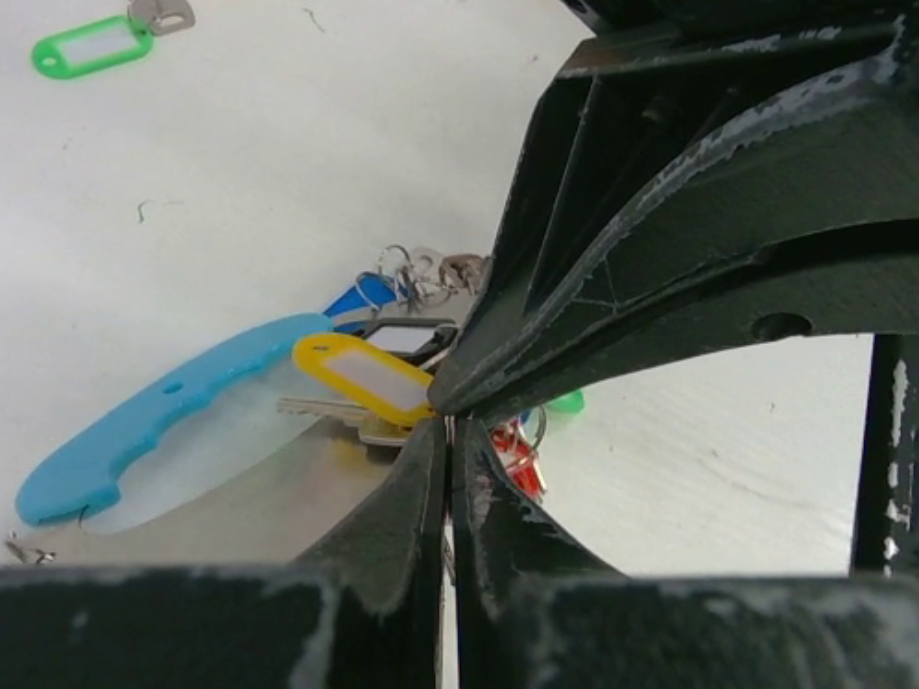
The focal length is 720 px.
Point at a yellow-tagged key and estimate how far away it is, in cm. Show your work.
Pixel: (362, 375)
Edge pixels: (352, 402), (379, 349)
Span in pixels = sqrt((379 - 352)^2 + (402 - 349)^2) = 59 px
True span ≈ 1.4 cm
Distance = focal length * true span / span in pixels = 720 * 1.4 / 59 = 17.1 cm
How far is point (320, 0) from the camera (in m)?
0.346
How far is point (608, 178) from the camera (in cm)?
14.0
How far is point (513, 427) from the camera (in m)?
0.256
